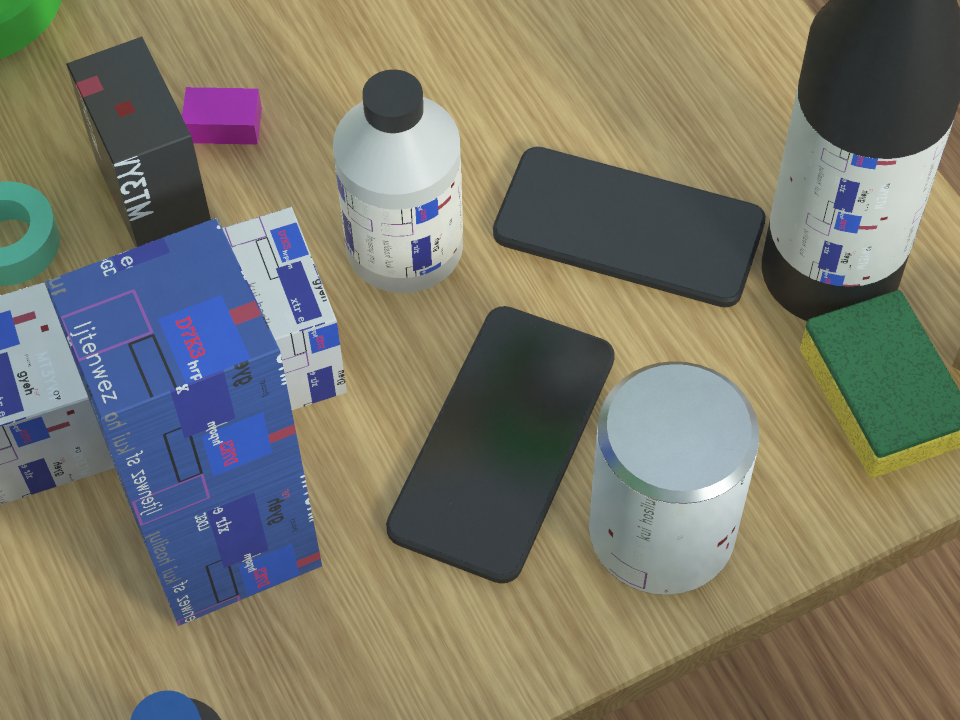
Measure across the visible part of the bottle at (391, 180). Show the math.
Actual size ≈ 6.3 cm
Endpoints: (337, 184), (460, 177)
Apparent size = √((460 - 337)² + (184 - 177)²) = 123 px
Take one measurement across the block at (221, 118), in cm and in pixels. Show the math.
Actual size ≈ 3.2 cm
Endpoints: (221, 143), (222, 88)
Apparent size = √((222 - 221)² + (143 - 88)²) = 55 px
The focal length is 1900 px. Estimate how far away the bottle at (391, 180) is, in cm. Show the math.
Distance from the camera = focal length · actual size / apparent size = 1900 · 6.3 / 123 = 97.3 cm
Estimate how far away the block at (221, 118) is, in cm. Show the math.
Distance from the camera = focal length · actual size / apparent size = 1900 · 3.2 / 55 = 110.5 cm
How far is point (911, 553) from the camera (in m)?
0.971
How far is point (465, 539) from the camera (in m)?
0.950
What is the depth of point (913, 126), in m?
0.873
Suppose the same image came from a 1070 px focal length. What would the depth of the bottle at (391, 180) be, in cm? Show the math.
Distance from the camera = focal length · actual size / apparent size = 1070 · 6.3 / 123 = 54.8 cm
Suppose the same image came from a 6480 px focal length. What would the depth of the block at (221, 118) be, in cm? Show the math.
Distance from the camera = focal length · actual size / apparent size = 6480 · 3.2 / 55 = 377.0 cm
